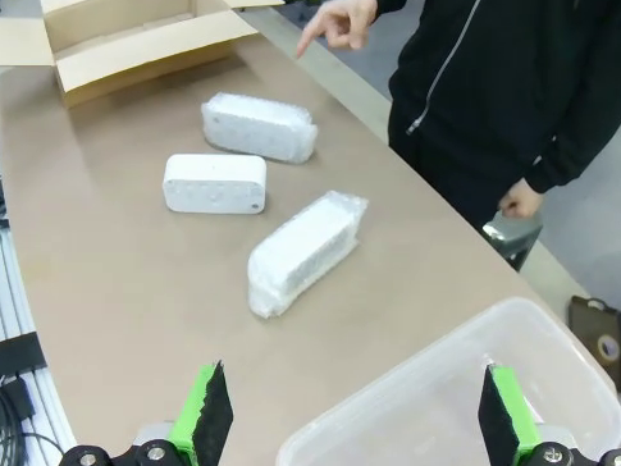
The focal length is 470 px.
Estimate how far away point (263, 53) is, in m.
0.907
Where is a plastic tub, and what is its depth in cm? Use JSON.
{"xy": [430, 438], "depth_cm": 47.6}
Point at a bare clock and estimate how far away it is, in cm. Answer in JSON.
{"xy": [214, 184], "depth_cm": 58.2}
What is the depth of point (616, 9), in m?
0.510
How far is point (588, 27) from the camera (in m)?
0.564
